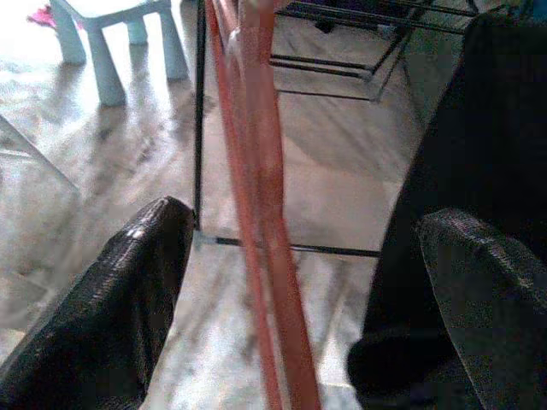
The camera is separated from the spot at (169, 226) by 8.2 centimeters.
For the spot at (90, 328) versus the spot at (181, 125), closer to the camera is the spot at (90, 328).
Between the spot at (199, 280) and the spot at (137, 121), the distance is 56.5 centimeters.
